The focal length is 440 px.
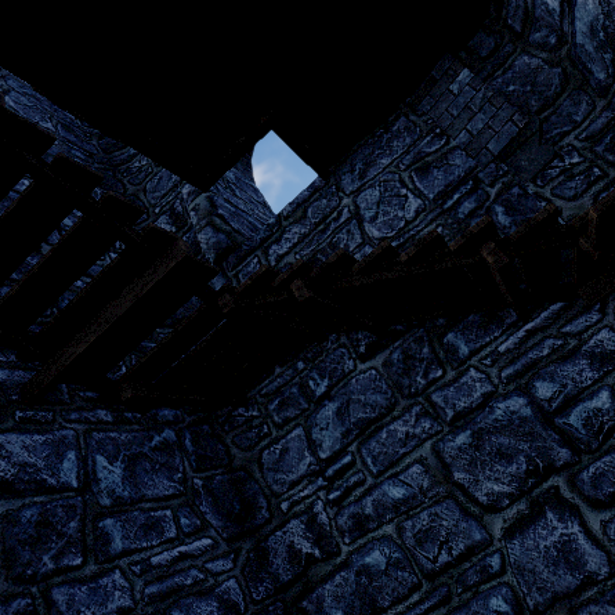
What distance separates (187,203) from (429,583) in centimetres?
581

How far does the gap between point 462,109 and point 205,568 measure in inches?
223

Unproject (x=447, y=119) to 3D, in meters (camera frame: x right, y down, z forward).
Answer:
(1.71, -2.29, 5.14)

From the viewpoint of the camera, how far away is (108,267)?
386 cm

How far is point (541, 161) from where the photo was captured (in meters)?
4.39

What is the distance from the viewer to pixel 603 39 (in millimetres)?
3722

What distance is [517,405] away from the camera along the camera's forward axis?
13.4ft

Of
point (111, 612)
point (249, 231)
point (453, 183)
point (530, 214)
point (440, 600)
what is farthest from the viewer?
point (249, 231)

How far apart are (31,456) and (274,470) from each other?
2.44 meters

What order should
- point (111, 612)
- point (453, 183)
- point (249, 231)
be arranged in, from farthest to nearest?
point (249, 231) → point (453, 183) → point (111, 612)

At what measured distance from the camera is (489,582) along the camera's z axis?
392cm

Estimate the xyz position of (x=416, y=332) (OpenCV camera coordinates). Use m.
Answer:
(1.22, 0.27, 4.79)

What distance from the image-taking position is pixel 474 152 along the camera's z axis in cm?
487

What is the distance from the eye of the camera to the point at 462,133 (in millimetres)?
4988

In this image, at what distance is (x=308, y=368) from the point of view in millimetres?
5413

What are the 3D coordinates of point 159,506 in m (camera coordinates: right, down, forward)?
(-1.42, 1.94, 4.61)

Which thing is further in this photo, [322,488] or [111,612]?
[322,488]

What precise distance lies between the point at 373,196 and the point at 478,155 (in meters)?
1.34

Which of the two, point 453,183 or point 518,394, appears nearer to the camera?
point 518,394

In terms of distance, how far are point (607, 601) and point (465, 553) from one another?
1.15 metres

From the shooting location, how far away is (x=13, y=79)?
26.0ft

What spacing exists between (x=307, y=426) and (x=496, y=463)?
2129 mm

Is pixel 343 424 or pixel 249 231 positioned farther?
pixel 249 231
